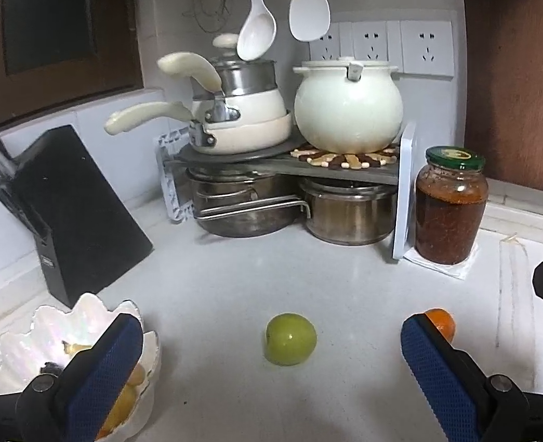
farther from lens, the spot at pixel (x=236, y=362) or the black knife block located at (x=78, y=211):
The black knife block located at (x=78, y=211).
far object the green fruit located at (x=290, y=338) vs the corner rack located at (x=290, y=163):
The corner rack.
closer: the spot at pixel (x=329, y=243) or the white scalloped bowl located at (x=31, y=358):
The white scalloped bowl located at (x=31, y=358).
